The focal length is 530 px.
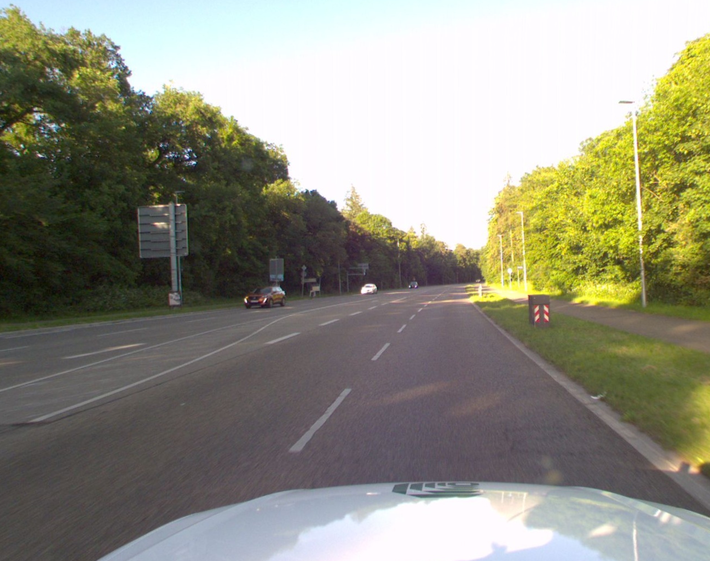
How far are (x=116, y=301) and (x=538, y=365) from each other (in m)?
31.0

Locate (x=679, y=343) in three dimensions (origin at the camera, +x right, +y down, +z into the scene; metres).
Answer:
(7.19, 1.37, 10.80)

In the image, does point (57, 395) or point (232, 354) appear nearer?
point (57, 395)

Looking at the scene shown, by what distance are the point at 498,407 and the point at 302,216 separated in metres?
70.7

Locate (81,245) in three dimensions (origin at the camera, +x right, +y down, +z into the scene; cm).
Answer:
(-1488, -192, 3217)

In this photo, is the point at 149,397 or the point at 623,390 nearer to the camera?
the point at 623,390

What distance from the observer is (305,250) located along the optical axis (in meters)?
72.8

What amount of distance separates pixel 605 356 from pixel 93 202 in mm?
34444

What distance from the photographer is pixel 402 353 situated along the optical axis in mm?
11709

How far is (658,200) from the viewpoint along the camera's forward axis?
2038 centimetres

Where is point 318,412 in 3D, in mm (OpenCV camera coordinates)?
(-381, 1568, 6520)

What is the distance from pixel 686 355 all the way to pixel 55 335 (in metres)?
20.0

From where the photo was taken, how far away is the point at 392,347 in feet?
42.0

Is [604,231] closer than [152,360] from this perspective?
No

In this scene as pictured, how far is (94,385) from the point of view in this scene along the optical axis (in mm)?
9152

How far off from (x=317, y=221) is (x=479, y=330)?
58918mm

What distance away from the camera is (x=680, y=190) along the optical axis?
1881cm

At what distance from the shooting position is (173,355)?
42.5ft

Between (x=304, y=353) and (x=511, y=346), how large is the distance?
190 inches

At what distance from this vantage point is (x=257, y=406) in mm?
6961

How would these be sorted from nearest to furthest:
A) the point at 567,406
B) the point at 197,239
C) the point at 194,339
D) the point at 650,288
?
1. the point at 567,406
2. the point at 194,339
3. the point at 650,288
4. the point at 197,239

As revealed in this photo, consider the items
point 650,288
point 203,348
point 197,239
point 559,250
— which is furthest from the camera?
point 197,239

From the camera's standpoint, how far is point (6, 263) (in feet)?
82.8
